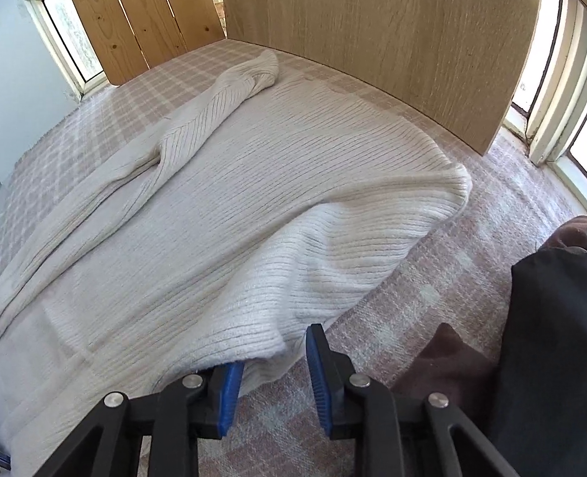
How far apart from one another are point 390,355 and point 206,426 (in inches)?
3.99

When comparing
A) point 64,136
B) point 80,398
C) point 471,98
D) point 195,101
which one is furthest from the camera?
point 64,136

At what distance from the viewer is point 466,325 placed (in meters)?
0.126

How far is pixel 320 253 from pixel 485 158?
20.2cm

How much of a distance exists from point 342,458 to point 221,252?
136mm

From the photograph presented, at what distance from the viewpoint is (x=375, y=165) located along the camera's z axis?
17.8cm

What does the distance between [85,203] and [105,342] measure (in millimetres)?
133

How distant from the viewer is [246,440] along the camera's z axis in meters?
0.108

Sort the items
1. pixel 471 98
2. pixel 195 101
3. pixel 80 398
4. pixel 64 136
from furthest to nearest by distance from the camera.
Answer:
pixel 64 136, pixel 195 101, pixel 471 98, pixel 80 398

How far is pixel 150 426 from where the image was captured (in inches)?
2.16

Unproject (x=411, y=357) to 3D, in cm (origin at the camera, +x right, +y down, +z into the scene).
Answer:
(6.4, 6.2, 12.2)

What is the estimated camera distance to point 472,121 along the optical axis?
19.1 cm

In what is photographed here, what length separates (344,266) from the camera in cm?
13.4

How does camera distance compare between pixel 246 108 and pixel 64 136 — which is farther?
pixel 64 136

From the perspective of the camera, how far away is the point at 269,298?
108mm

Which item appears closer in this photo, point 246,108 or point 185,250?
point 185,250

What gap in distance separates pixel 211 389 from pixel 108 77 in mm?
615

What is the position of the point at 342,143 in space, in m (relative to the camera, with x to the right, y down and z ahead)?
(0.038, -0.073, 0.191)

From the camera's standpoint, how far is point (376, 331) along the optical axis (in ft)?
0.432

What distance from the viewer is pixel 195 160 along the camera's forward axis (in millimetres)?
203

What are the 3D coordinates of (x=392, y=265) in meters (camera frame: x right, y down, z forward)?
(0.055, 0.014, 0.139)

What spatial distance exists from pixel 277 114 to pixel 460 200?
0.168 meters
